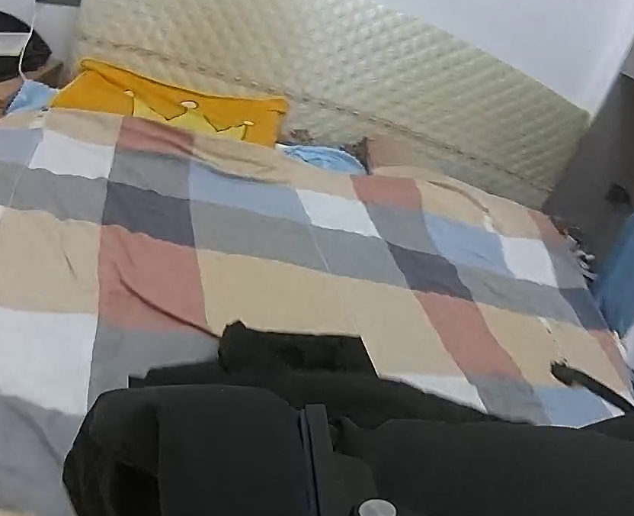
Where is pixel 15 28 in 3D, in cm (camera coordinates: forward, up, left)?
(117.7, 78.5, 96.7)

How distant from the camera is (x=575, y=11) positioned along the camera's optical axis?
4.444 ft

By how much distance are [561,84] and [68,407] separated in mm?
1808

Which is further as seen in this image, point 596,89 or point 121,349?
point 596,89

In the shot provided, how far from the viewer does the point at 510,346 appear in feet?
3.11

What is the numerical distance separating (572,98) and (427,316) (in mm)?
1252

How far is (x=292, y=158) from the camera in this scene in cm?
120.7

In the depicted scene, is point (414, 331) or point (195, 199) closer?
point (414, 331)

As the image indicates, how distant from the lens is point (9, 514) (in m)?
0.33

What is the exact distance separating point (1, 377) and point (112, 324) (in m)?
0.18

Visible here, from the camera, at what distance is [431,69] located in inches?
54.12

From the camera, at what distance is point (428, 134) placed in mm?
1488

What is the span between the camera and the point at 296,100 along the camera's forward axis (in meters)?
1.39

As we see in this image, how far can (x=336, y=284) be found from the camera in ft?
2.89

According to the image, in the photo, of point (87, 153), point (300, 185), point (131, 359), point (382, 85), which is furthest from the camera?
point (382, 85)

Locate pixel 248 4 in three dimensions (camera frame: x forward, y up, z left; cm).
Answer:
(121.4, 74.1, 18.5)

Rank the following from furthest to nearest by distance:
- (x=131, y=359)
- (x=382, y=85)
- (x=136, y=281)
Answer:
(x=382, y=85) > (x=136, y=281) > (x=131, y=359)

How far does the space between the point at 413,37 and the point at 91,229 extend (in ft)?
3.62

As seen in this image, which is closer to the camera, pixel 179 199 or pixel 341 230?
pixel 179 199

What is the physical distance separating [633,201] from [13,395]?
212.5cm

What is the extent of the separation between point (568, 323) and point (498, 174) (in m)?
0.65

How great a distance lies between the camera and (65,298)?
596 mm

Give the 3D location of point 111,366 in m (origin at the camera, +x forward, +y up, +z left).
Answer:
(0.542, -0.134, 0.259)
